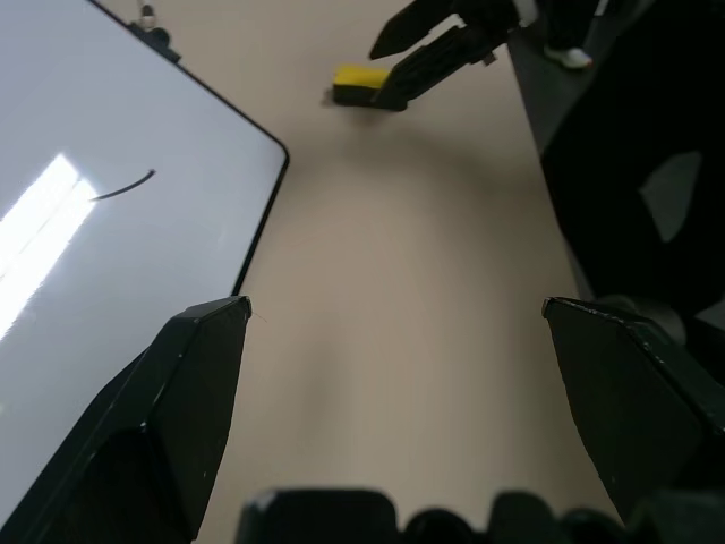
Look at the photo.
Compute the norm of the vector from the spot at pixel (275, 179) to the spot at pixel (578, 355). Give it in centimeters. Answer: 24.9 centimeters
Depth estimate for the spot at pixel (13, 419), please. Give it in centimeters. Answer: 16.1 centimeters
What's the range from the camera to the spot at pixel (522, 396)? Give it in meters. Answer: 0.230 meters
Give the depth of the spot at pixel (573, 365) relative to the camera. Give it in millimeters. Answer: 91 millimeters
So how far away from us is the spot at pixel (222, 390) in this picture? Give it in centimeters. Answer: 8.3 centimeters
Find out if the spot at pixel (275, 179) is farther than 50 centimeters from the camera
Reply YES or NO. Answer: NO
